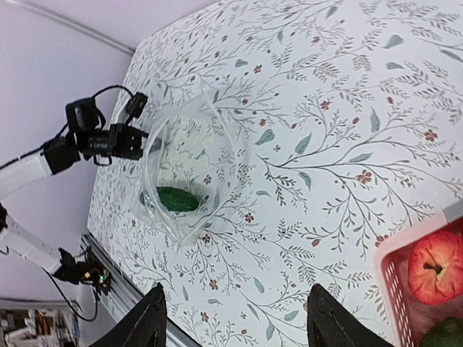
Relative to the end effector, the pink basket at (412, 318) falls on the right.
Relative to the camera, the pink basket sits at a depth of 17.4 cm.
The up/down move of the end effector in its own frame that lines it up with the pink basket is 12.2 cm down.
